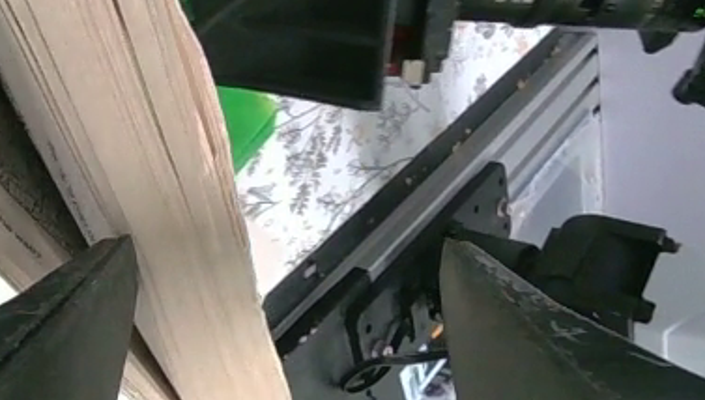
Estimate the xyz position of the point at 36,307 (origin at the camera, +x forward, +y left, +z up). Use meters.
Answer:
(0.102, 0.041, -0.014)

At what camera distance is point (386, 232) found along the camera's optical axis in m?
0.52

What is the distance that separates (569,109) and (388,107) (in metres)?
0.29

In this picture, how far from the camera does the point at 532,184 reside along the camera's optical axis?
27.00 inches

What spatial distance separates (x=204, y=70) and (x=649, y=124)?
0.70 m

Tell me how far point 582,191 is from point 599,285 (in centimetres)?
32.7

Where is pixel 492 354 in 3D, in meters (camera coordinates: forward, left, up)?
(0.111, -0.019, -0.021)

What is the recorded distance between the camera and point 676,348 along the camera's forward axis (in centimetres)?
44.9

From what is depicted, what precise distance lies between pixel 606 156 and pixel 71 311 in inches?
30.35

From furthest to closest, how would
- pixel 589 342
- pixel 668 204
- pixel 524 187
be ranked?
pixel 668 204, pixel 524 187, pixel 589 342

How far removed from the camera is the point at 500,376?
0.351 feet

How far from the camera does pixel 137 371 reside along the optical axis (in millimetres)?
156

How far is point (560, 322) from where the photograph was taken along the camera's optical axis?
0.341 ft

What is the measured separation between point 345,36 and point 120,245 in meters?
0.15

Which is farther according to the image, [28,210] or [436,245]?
[436,245]

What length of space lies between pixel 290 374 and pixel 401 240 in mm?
122

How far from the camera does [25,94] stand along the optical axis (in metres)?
0.14

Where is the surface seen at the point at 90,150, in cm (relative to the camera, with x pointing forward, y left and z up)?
(14.0, 4.7, 0.9)

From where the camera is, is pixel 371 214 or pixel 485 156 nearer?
pixel 371 214

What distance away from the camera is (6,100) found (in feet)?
0.50

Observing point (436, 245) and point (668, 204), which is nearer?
point (436, 245)

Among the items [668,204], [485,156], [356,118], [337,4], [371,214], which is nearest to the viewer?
[337,4]

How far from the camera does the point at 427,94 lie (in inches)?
20.97
